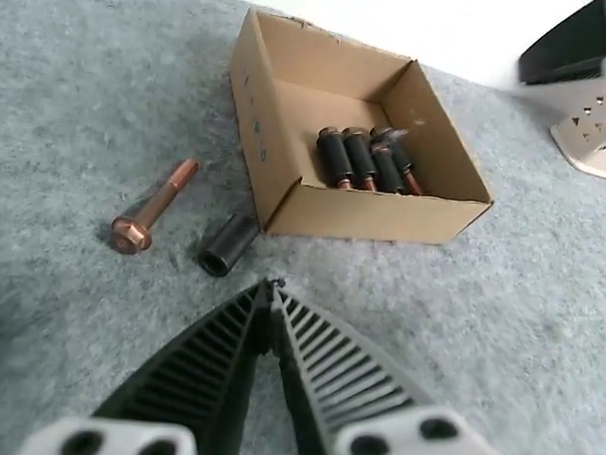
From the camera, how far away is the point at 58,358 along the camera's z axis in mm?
183

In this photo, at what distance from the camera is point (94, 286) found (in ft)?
0.675

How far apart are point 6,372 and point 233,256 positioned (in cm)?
10.7

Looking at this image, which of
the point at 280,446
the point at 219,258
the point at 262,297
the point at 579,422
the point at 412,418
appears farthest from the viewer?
the point at 579,422

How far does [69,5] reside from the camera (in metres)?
0.308

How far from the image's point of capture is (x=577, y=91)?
0.590 m

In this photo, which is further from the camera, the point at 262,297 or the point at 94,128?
the point at 94,128

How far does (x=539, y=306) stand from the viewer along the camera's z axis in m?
0.338

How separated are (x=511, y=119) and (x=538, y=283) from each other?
0.801 ft

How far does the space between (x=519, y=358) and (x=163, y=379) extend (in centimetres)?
26.9

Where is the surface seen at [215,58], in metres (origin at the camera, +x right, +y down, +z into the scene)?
(-0.067, -0.130, 0.345)

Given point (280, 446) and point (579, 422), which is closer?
point (280, 446)

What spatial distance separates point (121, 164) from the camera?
0.250 meters

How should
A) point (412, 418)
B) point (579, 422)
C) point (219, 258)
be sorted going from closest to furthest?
point (412, 418)
point (219, 258)
point (579, 422)

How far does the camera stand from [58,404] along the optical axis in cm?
17.4

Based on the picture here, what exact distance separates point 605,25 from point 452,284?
0.597ft

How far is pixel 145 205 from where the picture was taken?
24.2 cm

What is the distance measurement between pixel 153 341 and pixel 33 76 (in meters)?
0.174

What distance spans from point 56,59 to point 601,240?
19.19 inches

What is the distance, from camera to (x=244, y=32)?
1.023 feet

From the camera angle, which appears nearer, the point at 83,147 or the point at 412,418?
the point at 412,418

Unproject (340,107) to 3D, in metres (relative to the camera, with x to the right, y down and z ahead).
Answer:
(0.031, -0.101, 0.378)

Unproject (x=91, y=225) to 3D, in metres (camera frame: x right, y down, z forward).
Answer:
(-0.105, -0.001, 0.222)
